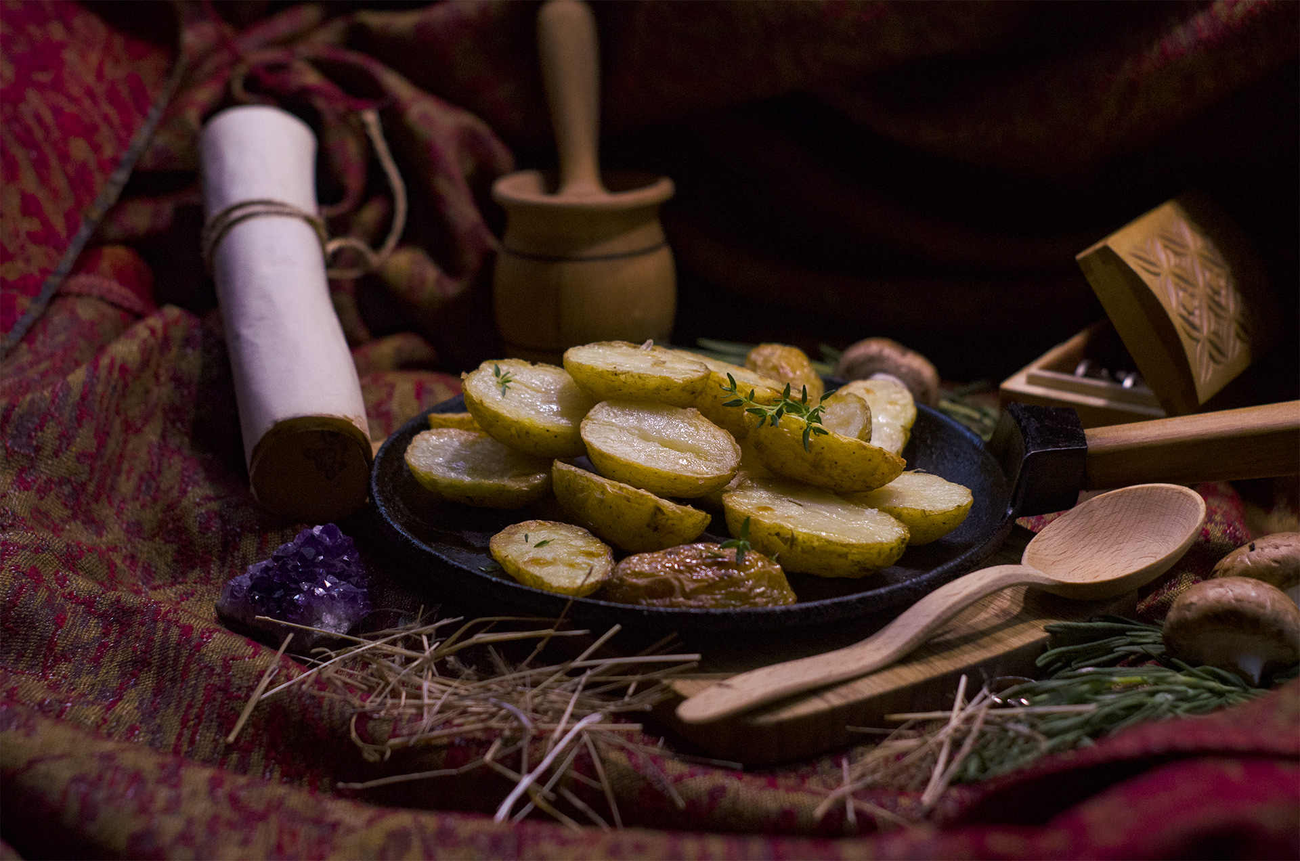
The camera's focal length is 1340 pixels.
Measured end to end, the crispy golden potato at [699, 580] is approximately 5.6 cm.
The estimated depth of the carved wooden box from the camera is 54.7 cm.
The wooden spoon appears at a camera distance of 47.0 cm.
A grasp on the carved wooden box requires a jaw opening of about 10.7 cm.
